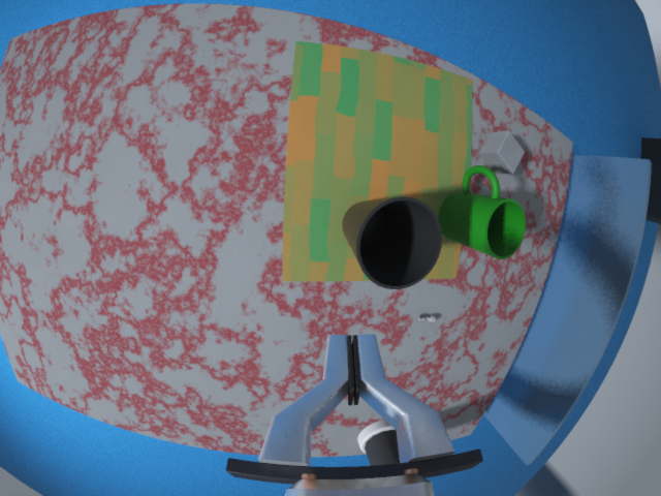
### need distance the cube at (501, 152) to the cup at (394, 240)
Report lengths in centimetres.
Approx. 19.0 cm

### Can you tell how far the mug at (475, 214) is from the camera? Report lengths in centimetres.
Approx. 27.7 cm

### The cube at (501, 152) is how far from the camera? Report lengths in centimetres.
Approx. 30.1 cm

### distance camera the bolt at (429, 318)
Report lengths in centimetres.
Approx. 37.9 cm

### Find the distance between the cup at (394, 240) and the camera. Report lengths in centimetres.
Approx. 31.3 cm

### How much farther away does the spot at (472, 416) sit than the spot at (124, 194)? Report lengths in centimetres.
Approx. 22.0 cm

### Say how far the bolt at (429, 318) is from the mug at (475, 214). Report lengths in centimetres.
Approx. 17.4 cm

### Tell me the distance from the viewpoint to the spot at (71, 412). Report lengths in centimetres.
Approx. 100.6 cm

